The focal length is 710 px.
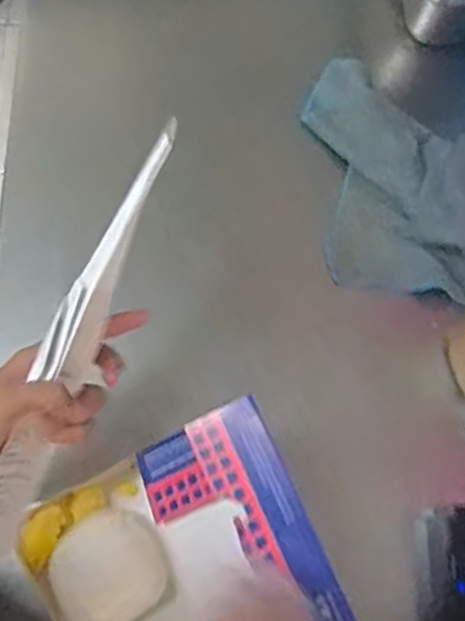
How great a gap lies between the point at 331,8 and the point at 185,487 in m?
0.723

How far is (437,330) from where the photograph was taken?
2.135 ft

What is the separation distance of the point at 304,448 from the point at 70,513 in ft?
0.710

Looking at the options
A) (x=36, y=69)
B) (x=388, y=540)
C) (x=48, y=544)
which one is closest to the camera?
(x=48, y=544)

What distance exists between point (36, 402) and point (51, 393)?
0.010m

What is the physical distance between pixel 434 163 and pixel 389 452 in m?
0.261

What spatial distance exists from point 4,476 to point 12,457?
13 mm

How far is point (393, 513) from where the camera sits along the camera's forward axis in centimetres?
61.9

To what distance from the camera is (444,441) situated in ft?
2.070

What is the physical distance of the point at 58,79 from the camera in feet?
4.053

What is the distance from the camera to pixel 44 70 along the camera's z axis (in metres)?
1.243

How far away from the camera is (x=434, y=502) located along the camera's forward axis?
61.7 cm

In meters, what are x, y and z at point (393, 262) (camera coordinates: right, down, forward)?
(0.142, -0.044, 0.657)

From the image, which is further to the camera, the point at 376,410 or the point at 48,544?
the point at 376,410

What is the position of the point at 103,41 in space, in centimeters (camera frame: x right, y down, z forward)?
(-22.6, -46.9, 120.3)

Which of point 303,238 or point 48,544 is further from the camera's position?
point 303,238

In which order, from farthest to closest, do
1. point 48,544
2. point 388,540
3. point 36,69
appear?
point 36,69, point 388,540, point 48,544

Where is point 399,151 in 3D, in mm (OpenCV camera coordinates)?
(152, -148, 675)

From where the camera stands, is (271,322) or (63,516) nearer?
(63,516)

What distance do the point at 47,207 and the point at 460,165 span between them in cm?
85.0

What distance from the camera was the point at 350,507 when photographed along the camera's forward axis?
62.3 cm

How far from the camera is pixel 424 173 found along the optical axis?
2.177ft

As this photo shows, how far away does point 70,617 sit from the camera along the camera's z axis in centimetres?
52.3
